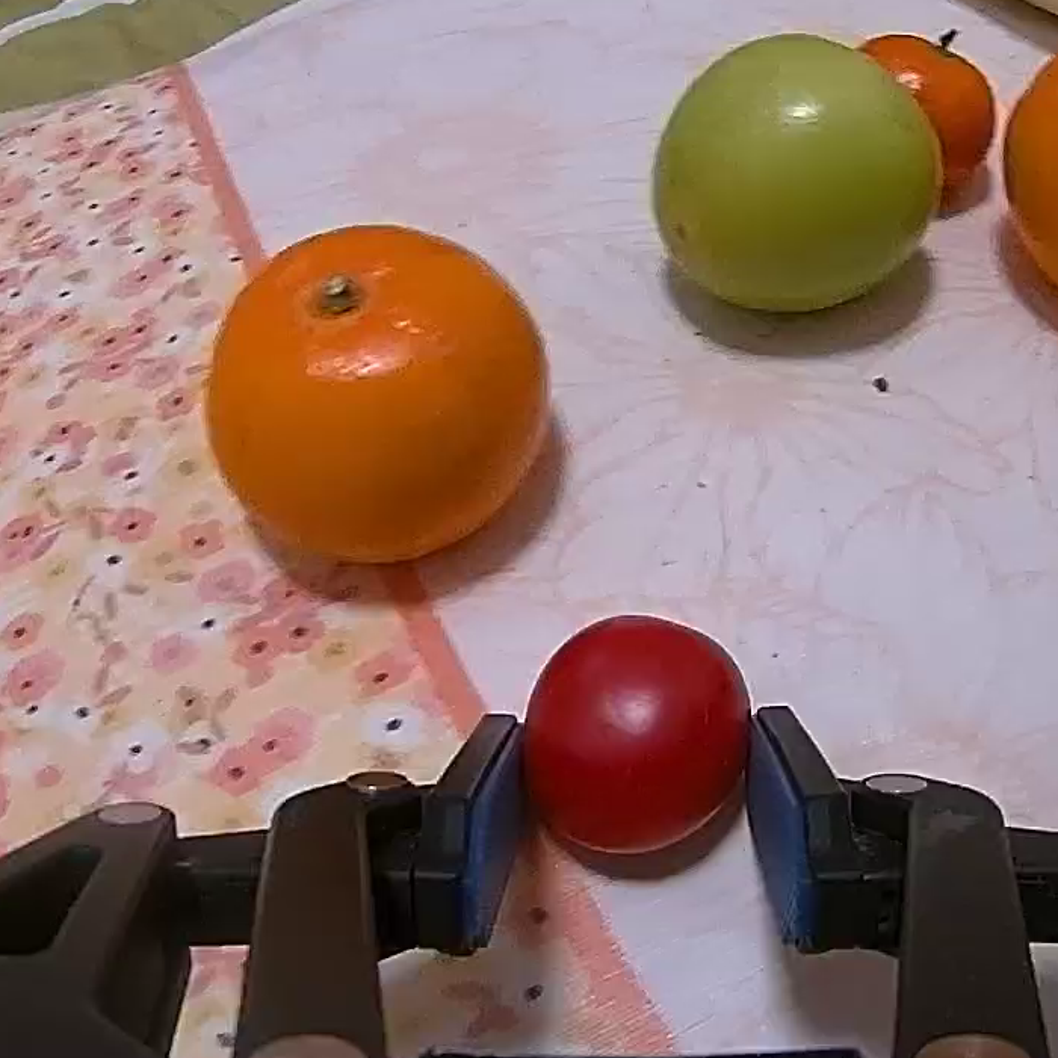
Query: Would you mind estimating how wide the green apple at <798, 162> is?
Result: Approximately 5.2 cm.
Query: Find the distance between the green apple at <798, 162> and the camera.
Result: Approximately 19.4 cm.
